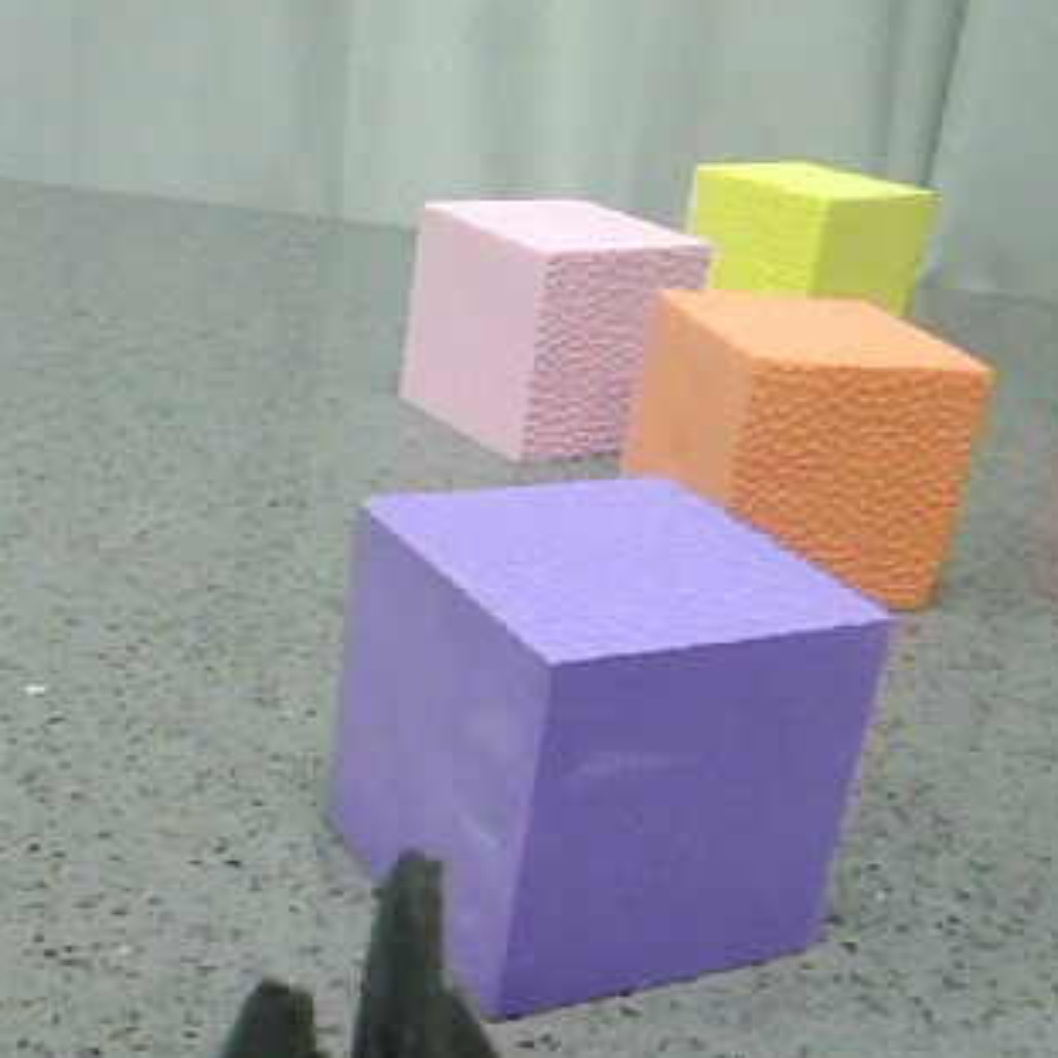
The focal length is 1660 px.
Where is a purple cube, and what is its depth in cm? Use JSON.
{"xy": [610, 695], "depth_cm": 22.3}
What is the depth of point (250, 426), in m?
0.476
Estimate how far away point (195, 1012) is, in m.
0.238
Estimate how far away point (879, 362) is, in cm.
37.1
